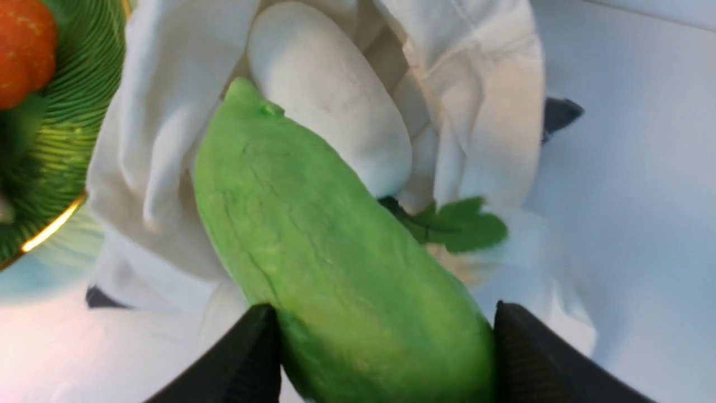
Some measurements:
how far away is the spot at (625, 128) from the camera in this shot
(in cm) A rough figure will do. 29 centimeters
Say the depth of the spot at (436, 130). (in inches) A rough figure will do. 10 inches
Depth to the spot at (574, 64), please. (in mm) 300 millimeters
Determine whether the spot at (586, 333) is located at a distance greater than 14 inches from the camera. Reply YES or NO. NO
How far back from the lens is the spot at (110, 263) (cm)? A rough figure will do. 29 centimeters
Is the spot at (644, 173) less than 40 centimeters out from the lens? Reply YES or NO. YES
